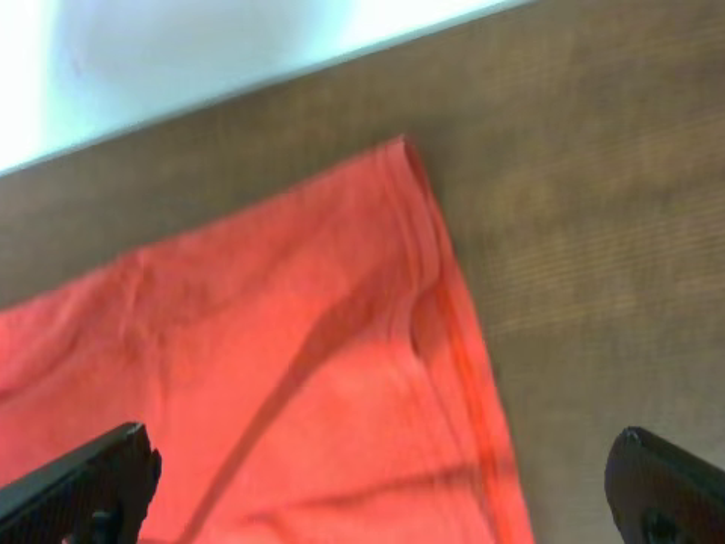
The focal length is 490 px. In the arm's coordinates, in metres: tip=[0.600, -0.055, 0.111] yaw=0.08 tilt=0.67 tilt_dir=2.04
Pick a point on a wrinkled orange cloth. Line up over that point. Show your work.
Wrinkled orange cloth: pixel (272, 334)
Going straight down, the gripper lands at: (460, 404)
Error right in the picture ≈ -0.087 m
Error up in the picture ≈ 0.029 m
Picture right, in the arm's axes = (cos(yaw), sin(yaw)) = (cos(0.08), sin(0.08)) = (0.997, 0.080)
Picture up, in the arm's axes = (-sin(yaw), cos(yaw)) = (-0.080, 0.997)
Move = error right × picture right + error up × picture up = -0.087 × (0.997, 0.080) + 0.029 × (-0.080, 0.997) = (-0.089, 0.022) m
Target = tip + move = (0.600, -0.055) + (-0.089, 0.022) = (0.511, -0.033) m
Length of the move = √((-0.089)² + 0.022²) = 0.092 m
Lined up already (within 0.02 m)? 0.092 ≥ 0.02, so no
